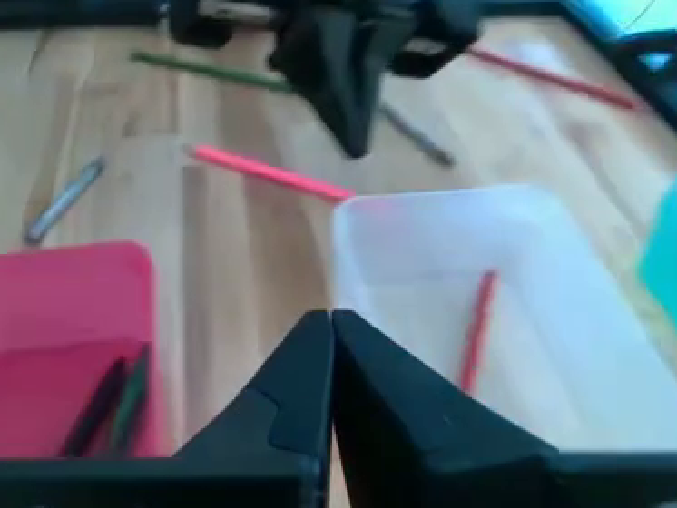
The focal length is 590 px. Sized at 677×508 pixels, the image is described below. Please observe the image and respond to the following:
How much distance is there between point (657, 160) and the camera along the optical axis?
0.49 m

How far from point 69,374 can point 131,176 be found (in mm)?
164

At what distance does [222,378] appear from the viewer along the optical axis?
31.1 centimetres

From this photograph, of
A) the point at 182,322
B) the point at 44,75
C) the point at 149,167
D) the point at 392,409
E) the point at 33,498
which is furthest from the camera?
the point at 44,75

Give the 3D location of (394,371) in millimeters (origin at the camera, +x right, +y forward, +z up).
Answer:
(7, 80, -16)

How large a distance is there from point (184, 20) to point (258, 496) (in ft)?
1.05

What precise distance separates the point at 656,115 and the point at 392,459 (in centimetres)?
55.9

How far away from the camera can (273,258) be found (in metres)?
0.37

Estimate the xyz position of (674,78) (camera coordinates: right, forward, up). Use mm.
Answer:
(310, 572, 164)

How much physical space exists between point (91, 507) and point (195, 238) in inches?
13.86

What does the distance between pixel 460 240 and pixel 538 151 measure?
169 millimetres

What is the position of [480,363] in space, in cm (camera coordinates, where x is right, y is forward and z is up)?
(7.7, 33.8, -6.1)

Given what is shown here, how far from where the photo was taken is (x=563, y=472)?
3.8 centimetres

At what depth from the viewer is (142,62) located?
1.684 feet

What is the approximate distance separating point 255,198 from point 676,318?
272 millimetres

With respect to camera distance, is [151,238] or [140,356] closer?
[140,356]

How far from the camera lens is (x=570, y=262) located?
0.33 metres

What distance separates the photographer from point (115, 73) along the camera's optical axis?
49.8 centimetres

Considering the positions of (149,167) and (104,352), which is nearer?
(104,352)

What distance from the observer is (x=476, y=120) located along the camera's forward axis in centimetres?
50.4

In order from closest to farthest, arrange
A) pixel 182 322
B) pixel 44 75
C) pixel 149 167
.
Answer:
1. pixel 182 322
2. pixel 149 167
3. pixel 44 75

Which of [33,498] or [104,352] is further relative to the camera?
[104,352]

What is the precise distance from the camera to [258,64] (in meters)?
0.53
